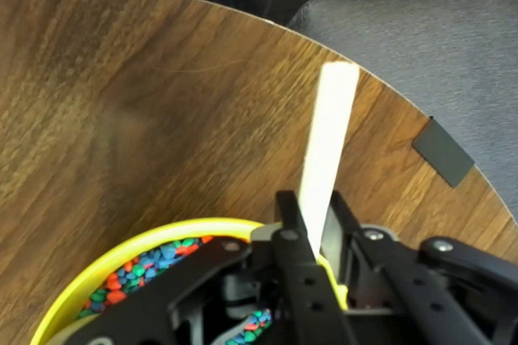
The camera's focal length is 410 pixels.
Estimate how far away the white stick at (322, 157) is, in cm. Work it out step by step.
Actual span ~ 1.2 cm
Edge pixels: (305, 153), (339, 161)
Span in pixels = sqrt((339 - 305)**2 + (161 - 153)**2) = 35 px
Depth = focal length * actual span / span in pixels = 410 * 1.2 / 35 = 14.1 cm
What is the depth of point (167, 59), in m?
0.25
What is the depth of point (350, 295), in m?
0.13
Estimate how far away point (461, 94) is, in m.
1.02
